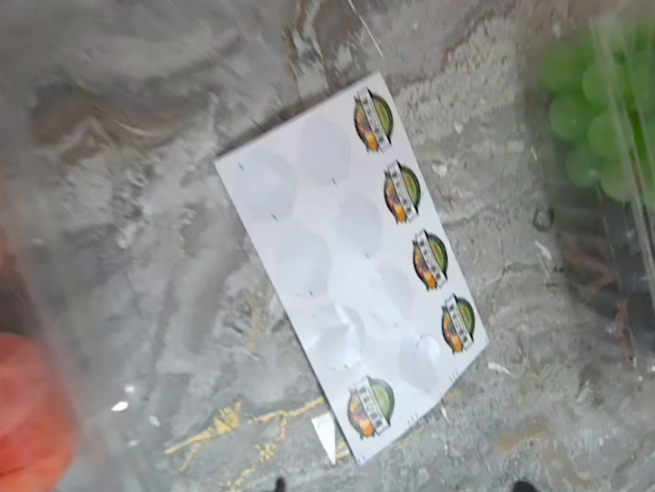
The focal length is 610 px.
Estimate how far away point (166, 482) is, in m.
0.191
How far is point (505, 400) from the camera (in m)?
0.266
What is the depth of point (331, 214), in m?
0.221
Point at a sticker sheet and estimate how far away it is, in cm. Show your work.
Location: (356, 260)
Edge pixels: (296, 115), (433, 410)
Size in pixels = √((433 - 296)² + (410 - 115)²) = 325 px
Actual size ≈ 12.0 cm
Depth = focal length · actual size / size in pixels = 610 · 12.0 / 325 = 22.5 cm
